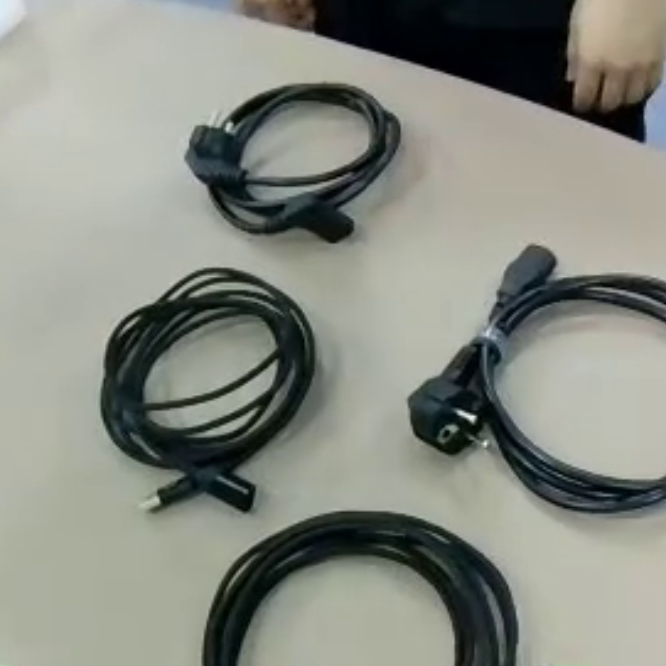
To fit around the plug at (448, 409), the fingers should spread 0.041 m.
